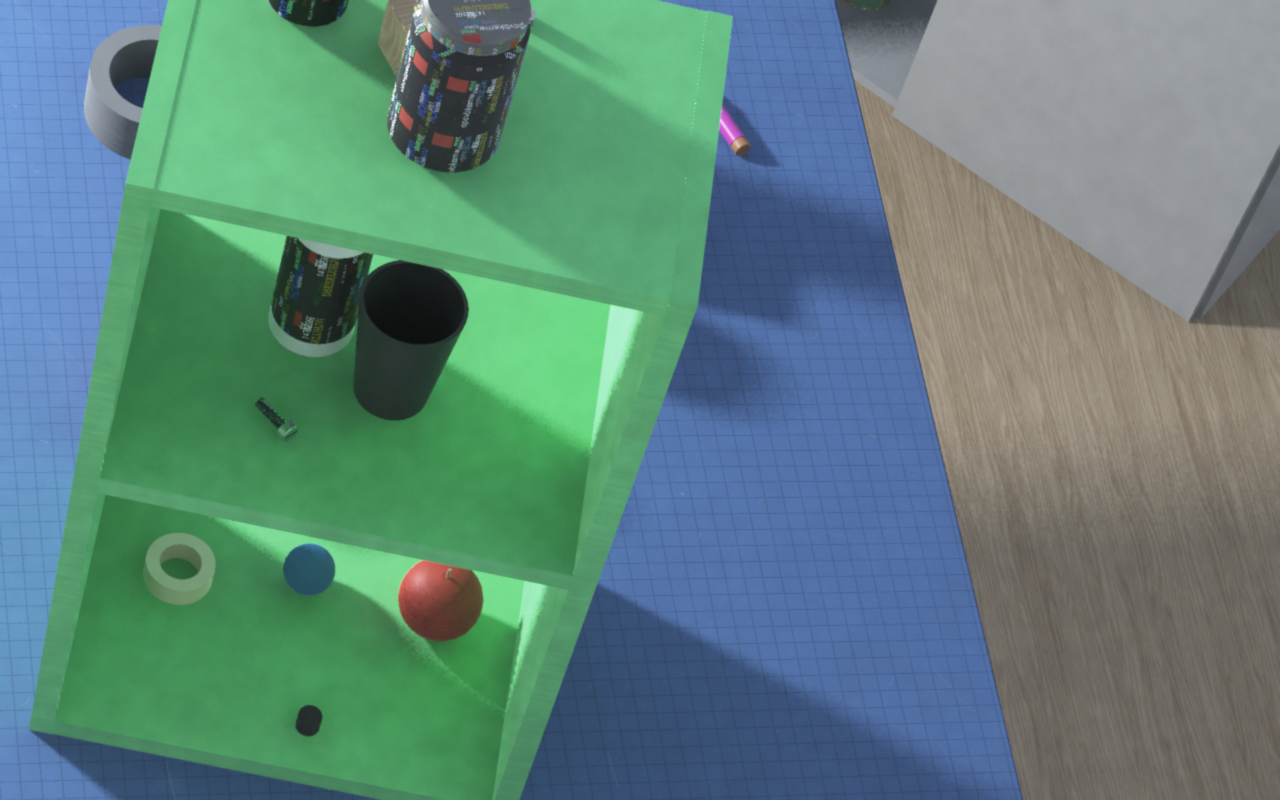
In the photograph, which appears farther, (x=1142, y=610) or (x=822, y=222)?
(x=1142, y=610)

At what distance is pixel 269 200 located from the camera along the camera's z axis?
2.625 metres

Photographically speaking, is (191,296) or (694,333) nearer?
(191,296)

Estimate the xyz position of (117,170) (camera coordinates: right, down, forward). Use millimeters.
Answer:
(-426, -187, 3442)

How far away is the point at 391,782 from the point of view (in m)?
3.134

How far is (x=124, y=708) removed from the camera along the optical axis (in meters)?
3.124

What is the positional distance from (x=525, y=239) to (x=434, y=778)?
2.070 feet

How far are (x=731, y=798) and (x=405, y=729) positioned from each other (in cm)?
25.5

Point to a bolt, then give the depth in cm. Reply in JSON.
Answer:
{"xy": [278, 421], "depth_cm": 290.4}

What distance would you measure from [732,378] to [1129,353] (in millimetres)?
1406

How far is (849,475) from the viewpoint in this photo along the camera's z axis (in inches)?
134.42

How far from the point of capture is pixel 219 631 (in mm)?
3181

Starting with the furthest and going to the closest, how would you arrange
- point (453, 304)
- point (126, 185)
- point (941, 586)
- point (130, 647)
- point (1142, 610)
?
point (1142, 610), point (941, 586), point (130, 647), point (453, 304), point (126, 185)

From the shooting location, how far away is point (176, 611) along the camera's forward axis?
3.183m

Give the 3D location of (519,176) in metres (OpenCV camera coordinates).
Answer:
(-0.076, -0.142, 2.678)

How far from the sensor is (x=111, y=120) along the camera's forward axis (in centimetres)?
342.6

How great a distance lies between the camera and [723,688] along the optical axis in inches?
128.62

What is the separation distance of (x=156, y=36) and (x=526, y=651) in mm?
674
